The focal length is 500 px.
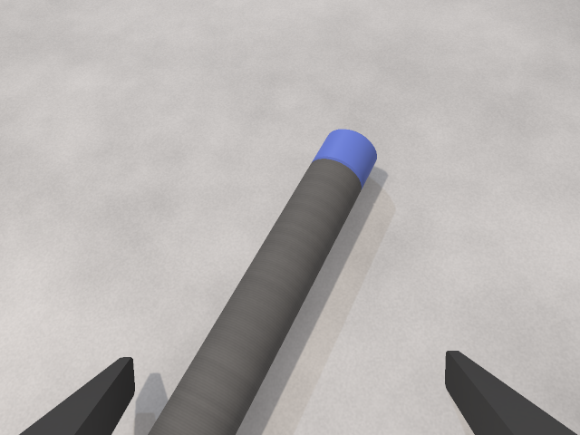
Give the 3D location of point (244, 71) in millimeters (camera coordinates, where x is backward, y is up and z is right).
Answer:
(-202, 60, -19)

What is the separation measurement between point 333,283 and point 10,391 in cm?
9.4

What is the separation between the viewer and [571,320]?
137 millimetres

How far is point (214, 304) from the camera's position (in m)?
0.14

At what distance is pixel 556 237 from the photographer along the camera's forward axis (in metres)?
0.15

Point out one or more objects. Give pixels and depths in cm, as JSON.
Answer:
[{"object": "marker", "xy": [269, 294], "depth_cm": 12.7}]

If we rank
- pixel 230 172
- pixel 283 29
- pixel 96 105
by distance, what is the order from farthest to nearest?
pixel 283 29 > pixel 96 105 > pixel 230 172

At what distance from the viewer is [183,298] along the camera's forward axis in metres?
0.15

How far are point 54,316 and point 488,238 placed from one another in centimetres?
13.3

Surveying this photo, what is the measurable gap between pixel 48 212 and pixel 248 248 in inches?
2.77

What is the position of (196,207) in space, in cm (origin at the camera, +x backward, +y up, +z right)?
(-16.5, 0.3, -3.1)

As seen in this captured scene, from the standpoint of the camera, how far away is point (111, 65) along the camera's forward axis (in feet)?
0.68

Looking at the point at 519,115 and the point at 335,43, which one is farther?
the point at 335,43

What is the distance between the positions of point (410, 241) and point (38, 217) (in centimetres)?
12.2

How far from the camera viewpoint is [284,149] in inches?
6.99

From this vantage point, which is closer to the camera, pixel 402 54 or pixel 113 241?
pixel 113 241

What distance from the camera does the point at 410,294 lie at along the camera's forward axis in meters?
0.14

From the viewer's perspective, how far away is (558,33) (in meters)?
0.20
